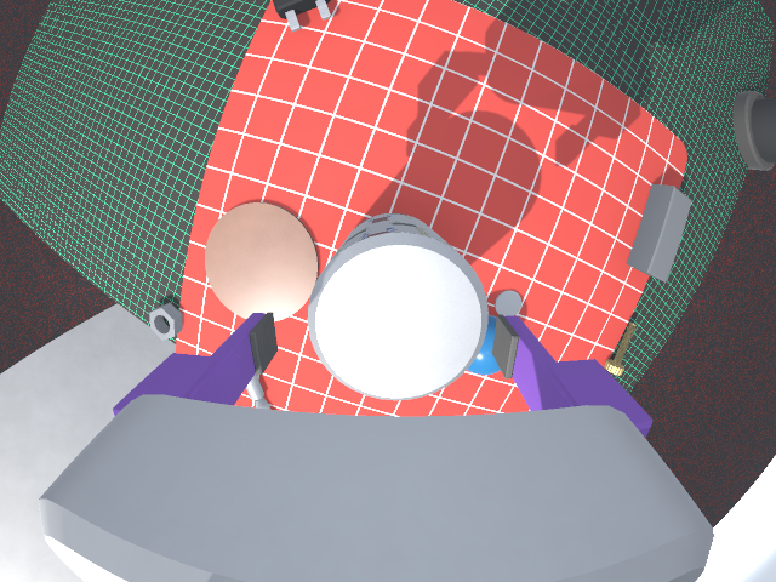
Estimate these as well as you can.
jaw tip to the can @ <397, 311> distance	1.5 cm
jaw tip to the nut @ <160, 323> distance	22.8 cm
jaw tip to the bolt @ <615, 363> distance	24.9 cm
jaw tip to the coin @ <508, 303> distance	15.6 cm
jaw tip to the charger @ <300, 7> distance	22.4 cm
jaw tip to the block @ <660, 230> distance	23.5 cm
